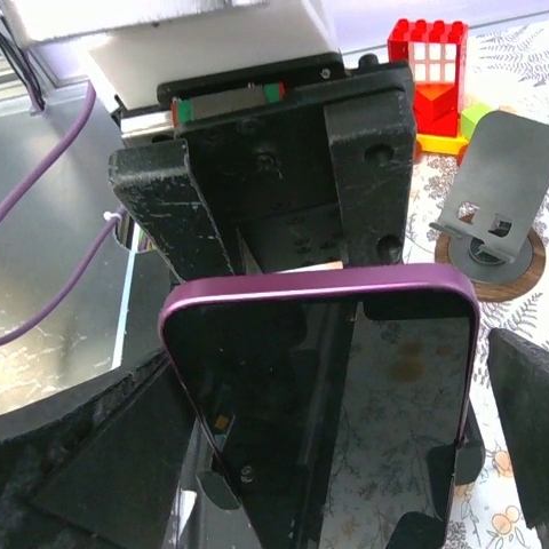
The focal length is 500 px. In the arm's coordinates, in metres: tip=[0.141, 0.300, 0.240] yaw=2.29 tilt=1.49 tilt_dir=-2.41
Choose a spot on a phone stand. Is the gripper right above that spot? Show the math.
Phone stand: pixel (490, 243)
Where the gripper would land: (398, 501)
Error right in the picture ≈ 0.083 m
Error up in the picture ≈ 0.166 m
Picture right, in the arm's axes = (cos(yaw), sin(yaw)) = (cos(2.29), sin(2.29)) = (-0.659, 0.752)
Picture up, in the arm's axes = (-sin(yaw), cos(yaw)) = (-0.752, -0.659)
Move = error right × picture right + error up × picture up = 0.083 × (-0.659, 0.752) + 0.166 × (-0.752, -0.659) = (-0.180, -0.047) m
Target = tip + move = (0.141, 0.300) + (-0.180, -0.047) = (-0.039, 0.253) m
Distance to move = √((-0.180)² + (-0.047)²) = 0.186 m
Lined up (within 0.02 m)? 0.186 ≥ 0.02, so no
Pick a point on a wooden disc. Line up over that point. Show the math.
Wooden disc: pixel (493, 292)
Where the gripper would land: (398, 501)
Error right in the picture ≈ 0.089 m
Error up in the picture ≈ 0.156 m
Picture right, in the arm's axes = (cos(yaw), sin(yaw)) = (cos(2.29), sin(2.29)) = (-0.659, 0.752)
Picture up, in the arm's axes = (-sin(yaw), cos(yaw)) = (-0.752, -0.659)
Move = error right × picture right + error up × picture up = 0.089 × (-0.659, 0.752) + 0.156 × (-0.752, -0.659) = (-0.176, -0.036) m
Target = tip + move = (0.141, 0.300) + (-0.176, -0.036) = (-0.035, 0.264) m
Distance to move = √((-0.176)² + (-0.036)²) = 0.180 m
Lined up before the move (within 0.02 m)? 0.180 ≥ 0.02, so no
